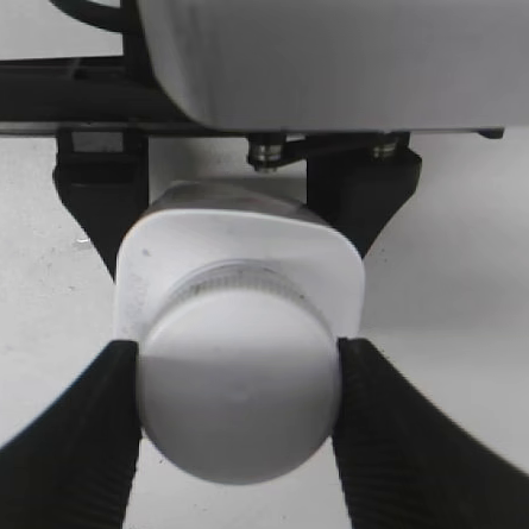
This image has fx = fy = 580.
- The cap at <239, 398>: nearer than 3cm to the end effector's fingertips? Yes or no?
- yes
